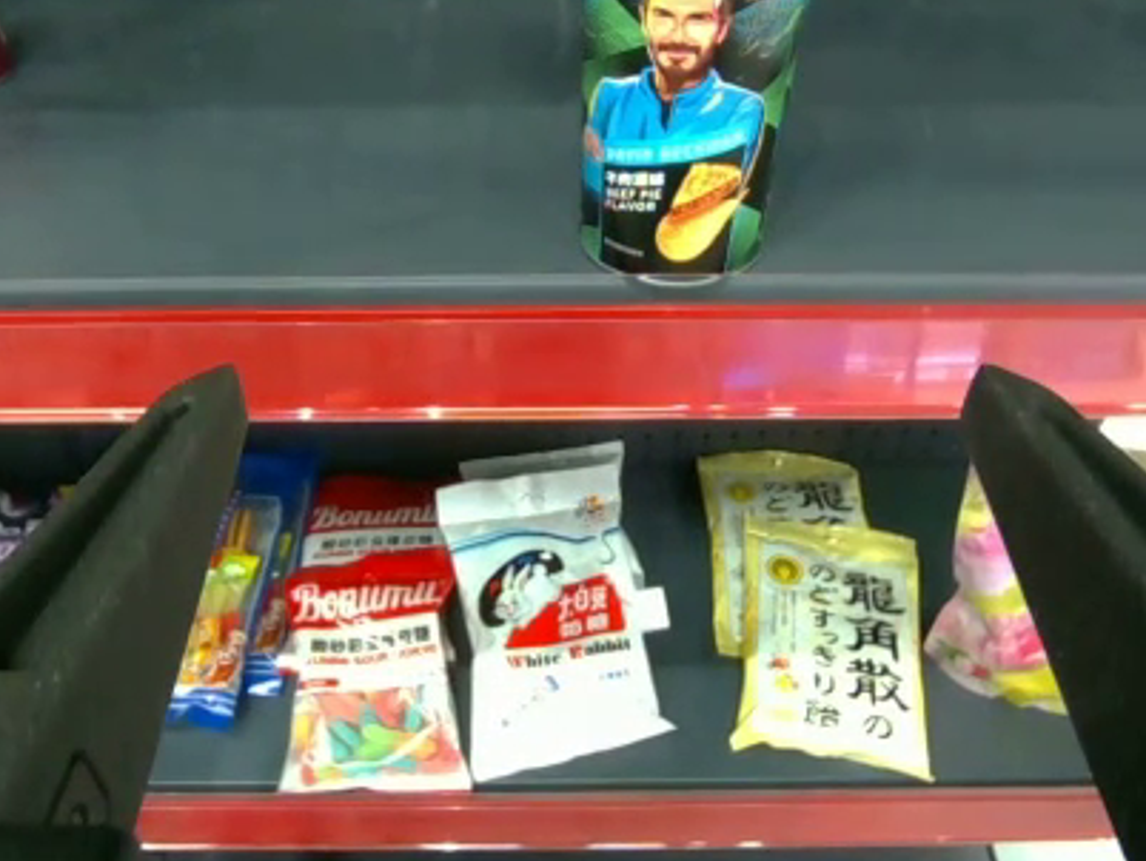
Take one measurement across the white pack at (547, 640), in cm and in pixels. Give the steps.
True size ≈ 20.7 cm
Opposite edges: (513, 481), (573, 757)
Apparent size = √((573 − 513)² + (757 − 481)²) = 282 px
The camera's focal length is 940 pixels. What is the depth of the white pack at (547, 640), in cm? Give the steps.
Depth = focal length × true size / apparent size = 940 × 20.7 / 282 = 69.0 cm
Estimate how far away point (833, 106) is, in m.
0.420
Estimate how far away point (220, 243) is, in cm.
34.9
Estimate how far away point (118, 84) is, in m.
0.451
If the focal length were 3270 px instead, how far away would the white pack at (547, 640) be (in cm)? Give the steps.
Depth = focal length × true size / apparent size = 3270 × 20.7 / 282 = 240.0 cm
